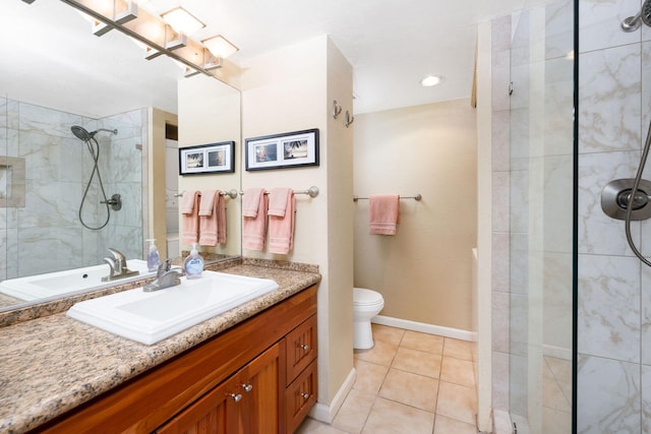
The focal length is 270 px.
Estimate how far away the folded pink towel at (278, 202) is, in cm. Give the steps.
Opposite edges: (280, 187), (280, 216)
Physical size ≈ 16.8 cm
Apparent size = 216 − 187 = 29 px
Depth = focal length × physical size / apparent size = 270 × 16.8 / 29 = 156.4 cm
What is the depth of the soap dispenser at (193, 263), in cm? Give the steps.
Opposite edges: (194, 243), (193, 278)
Physical size ≈ 17.8 cm
Apparent size = √((194 − 193)² + (278 − 243)²) = 35 px
Depth = focal length × physical size / apparent size = 270 × 17.8 / 35 = 137.3 cm
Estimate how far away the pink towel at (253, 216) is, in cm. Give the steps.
Opposite edges: (255, 188), (255, 251)
Physical size ≈ 38.0 cm
Apparent size = 251 − 188 = 63 px
Depth = focal length × physical size / apparent size = 270 × 38.0 / 63 = 162.9 cm
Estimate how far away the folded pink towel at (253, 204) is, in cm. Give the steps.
Opposite edges: (255, 188), (246, 217)
Physical size ≈ 18.4 cm
Apparent size = √((255 − 246)² + (217 − 188)²) = 30 px
Depth = focal length × physical size / apparent size = 270 × 18.4 / 30 = 165.6 cm
